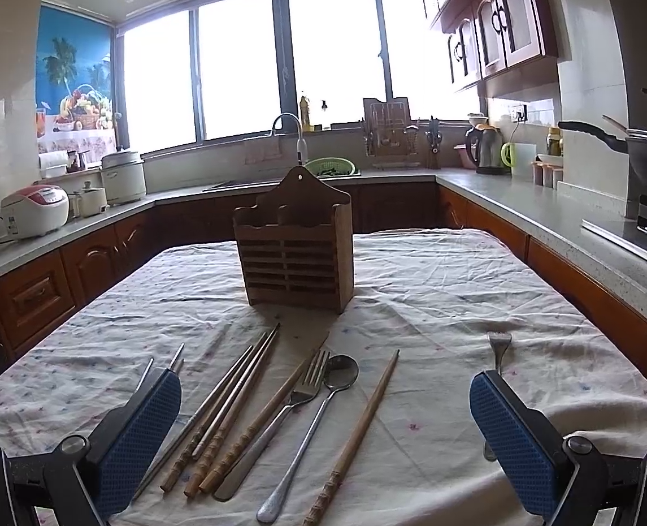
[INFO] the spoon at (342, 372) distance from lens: 31.0cm
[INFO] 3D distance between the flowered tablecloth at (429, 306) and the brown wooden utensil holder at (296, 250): 18.6cm
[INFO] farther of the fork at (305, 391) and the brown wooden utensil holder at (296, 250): The brown wooden utensil holder
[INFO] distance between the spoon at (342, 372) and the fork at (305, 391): 3.9cm
